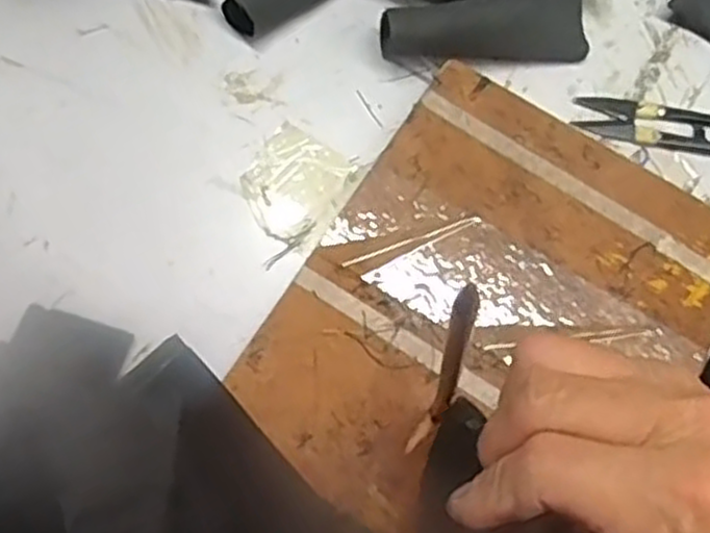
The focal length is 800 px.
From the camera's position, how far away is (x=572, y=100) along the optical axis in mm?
404

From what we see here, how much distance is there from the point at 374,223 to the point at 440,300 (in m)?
0.049

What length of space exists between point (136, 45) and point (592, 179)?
0.244 metres

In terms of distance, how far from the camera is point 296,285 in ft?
1.227

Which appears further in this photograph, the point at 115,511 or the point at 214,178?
the point at 214,178

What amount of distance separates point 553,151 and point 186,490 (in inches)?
8.96

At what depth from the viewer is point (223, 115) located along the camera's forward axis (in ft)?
1.346

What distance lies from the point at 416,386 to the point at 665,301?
12.2 cm

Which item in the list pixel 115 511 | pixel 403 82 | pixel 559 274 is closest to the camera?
pixel 115 511

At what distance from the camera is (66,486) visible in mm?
343

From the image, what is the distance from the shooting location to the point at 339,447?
0.353m

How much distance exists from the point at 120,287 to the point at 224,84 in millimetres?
116

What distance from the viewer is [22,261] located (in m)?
0.392

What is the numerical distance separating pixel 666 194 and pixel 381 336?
0.154 meters

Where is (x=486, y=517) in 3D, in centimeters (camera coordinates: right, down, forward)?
(3.5, 6.6, 21.1)

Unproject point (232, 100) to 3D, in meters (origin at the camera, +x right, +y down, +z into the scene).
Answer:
(-0.063, -0.085, 0.413)

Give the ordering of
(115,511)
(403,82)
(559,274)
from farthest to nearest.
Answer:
1. (403,82)
2. (559,274)
3. (115,511)

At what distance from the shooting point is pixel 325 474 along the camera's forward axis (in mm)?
350

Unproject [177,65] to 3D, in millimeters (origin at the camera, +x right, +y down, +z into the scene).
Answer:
(-92, -105, 419)

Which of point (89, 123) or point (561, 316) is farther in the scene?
point (89, 123)

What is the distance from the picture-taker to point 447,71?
0.399 metres

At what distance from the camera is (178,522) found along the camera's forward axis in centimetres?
32.3

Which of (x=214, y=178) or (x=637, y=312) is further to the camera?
(x=214, y=178)
